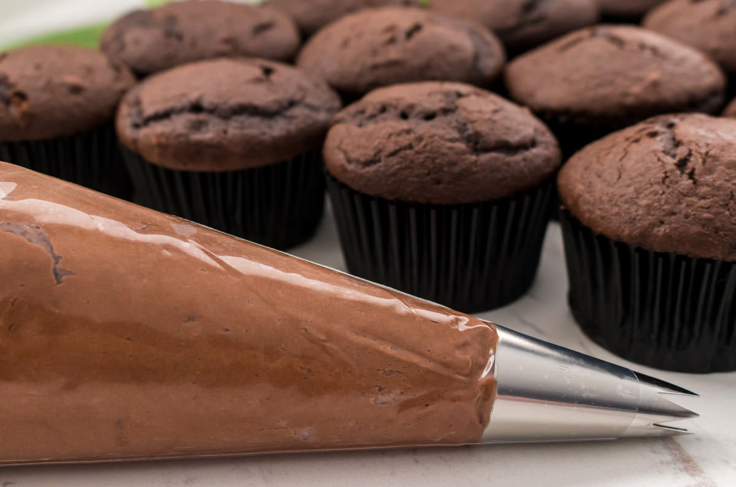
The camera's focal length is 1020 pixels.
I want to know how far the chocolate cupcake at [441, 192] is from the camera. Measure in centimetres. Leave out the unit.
28.8

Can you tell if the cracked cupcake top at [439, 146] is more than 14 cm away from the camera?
Yes

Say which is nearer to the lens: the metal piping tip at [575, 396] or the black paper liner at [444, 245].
metal piping tip

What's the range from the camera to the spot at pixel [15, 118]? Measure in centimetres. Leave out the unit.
32.9

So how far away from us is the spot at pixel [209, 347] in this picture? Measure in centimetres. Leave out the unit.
23.7

